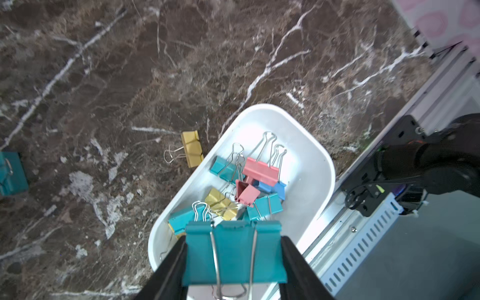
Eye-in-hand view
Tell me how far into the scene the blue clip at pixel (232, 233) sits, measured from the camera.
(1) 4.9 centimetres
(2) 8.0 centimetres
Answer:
2
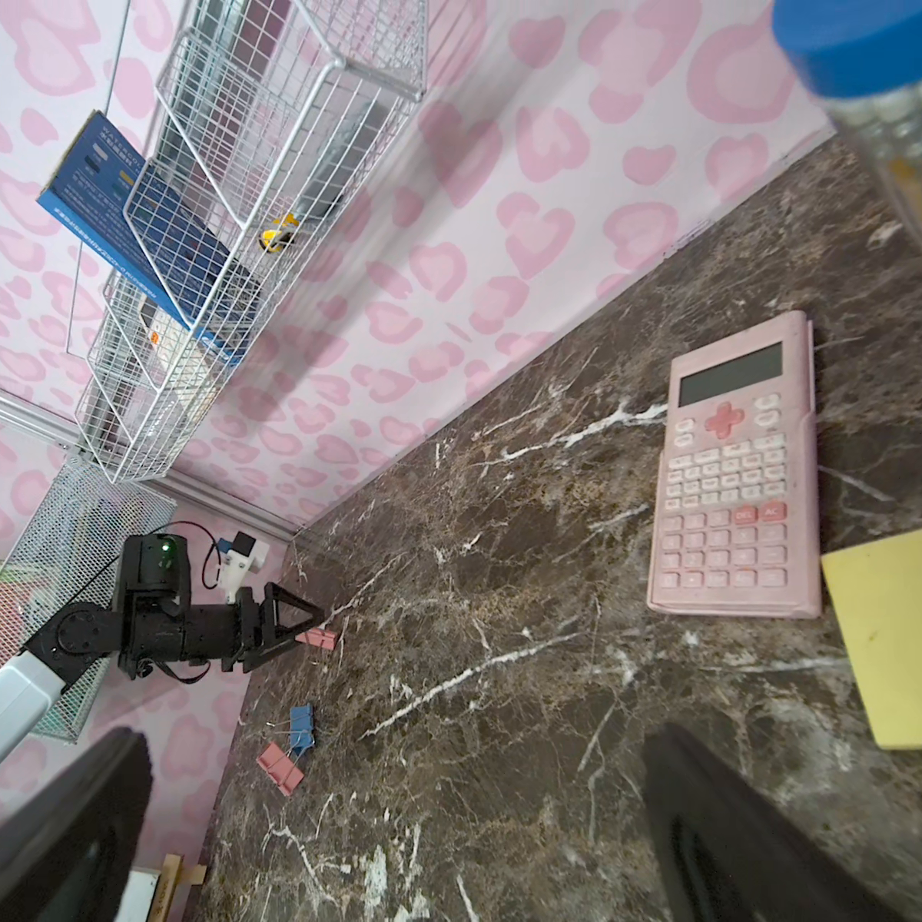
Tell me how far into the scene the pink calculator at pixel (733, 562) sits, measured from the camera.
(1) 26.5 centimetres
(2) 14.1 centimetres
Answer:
1
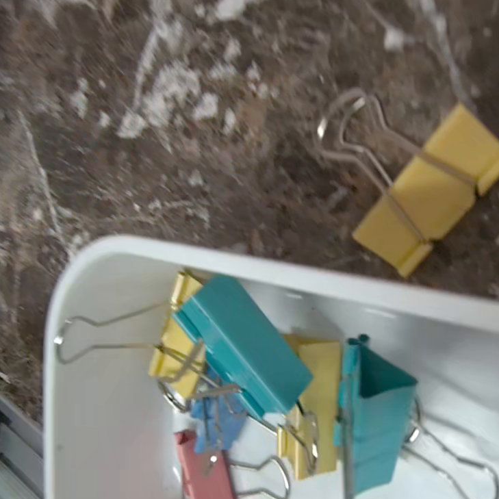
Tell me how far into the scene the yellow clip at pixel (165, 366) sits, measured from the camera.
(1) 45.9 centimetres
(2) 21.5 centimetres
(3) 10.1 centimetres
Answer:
2
